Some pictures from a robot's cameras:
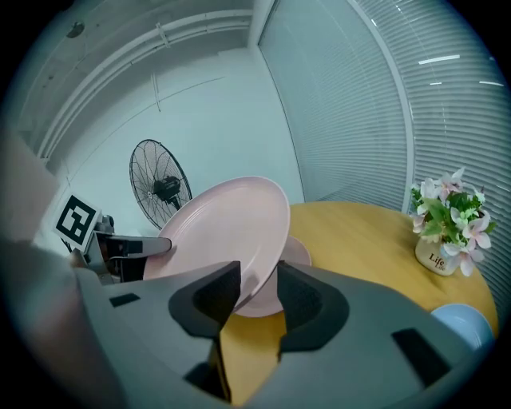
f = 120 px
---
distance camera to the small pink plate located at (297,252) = 0.29 meters
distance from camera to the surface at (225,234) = 0.18 meters
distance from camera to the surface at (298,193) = 1.47 meters
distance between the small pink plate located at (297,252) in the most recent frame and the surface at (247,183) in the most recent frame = 0.21 meters
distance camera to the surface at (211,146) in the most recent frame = 1.23 meters
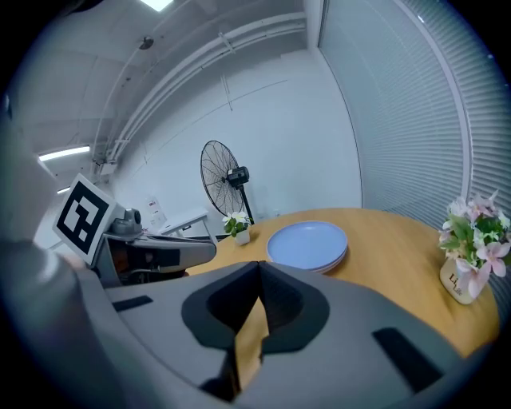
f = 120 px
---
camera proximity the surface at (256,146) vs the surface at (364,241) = The surface at (364,241)
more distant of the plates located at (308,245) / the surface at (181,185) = The surface at (181,185)
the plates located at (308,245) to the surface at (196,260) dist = 0.36 meters
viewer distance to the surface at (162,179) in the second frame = 2.23 meters
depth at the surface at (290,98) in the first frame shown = 0.92 meters
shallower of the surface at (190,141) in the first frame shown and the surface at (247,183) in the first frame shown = The surface at (247,183) in the first frame shown
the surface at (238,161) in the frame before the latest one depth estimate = 1.31 meters
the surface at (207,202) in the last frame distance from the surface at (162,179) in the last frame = 1.28 meters
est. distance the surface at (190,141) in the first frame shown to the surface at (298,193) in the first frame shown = 1.44 meters
